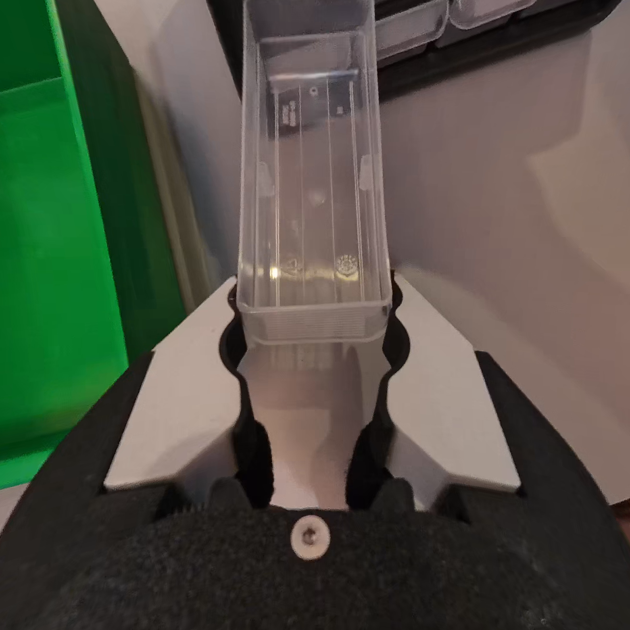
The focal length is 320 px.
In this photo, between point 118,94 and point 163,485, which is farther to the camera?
point 118,94

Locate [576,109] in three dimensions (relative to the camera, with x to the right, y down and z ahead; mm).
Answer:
(192, -151, 238)

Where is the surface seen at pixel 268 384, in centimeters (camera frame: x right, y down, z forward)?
(-3.4, 4.9, 23.1)

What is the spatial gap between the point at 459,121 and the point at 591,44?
0.377 ft

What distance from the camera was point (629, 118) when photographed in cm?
23.6

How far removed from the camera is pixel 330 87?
15.4cm

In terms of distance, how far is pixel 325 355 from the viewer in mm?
232

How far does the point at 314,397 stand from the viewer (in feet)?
0.755

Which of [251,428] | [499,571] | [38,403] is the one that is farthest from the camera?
[38,403]

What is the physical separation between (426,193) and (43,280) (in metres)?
0.288

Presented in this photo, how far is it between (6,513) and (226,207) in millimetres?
266

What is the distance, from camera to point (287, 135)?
151 millimetres

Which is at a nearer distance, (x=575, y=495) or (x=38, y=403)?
(x=575, y=495)

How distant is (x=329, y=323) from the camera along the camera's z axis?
0.380ft

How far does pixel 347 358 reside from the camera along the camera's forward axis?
0.231m

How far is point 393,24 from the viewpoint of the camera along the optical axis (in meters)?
0.185

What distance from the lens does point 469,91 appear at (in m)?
0.241

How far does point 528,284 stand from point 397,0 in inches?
7.59

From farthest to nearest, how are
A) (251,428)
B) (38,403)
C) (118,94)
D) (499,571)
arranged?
(38,403)
(118,94)
(251,428)
(499,571)

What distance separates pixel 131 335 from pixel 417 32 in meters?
0.231

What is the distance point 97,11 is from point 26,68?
0.083m

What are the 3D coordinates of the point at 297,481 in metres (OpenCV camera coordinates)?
(-0.012, 0.115, 0.226)

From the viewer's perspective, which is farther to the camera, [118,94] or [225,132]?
[225,132]
